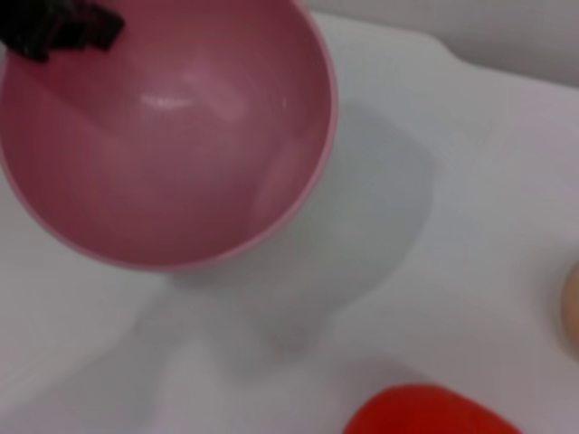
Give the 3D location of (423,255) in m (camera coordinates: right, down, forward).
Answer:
(0.069, 0.020, 0.296)

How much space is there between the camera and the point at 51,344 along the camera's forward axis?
315 mm

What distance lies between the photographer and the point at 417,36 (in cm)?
43.0

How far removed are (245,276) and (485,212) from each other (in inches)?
5.48

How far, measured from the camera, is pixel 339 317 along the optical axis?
11.12 inches

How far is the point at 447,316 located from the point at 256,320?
0.098 m

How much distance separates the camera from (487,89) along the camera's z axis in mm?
372

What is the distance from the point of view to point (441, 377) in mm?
251

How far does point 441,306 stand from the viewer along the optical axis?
27.5 centimetres

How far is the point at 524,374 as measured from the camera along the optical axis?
24.4 centimetres

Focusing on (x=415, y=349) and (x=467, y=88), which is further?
(x=467, y=88)

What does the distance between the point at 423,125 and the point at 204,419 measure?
0.226 metres

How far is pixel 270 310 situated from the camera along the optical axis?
0.295m

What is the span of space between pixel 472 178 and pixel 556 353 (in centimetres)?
11.4

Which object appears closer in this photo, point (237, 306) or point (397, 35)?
point (237, 306)

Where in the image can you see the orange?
(425, 415)

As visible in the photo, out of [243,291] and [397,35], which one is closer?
[243,291]

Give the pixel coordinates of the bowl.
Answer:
(182, 146)

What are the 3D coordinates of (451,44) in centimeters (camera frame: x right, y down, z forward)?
(11.8, -13.2, 41.9)
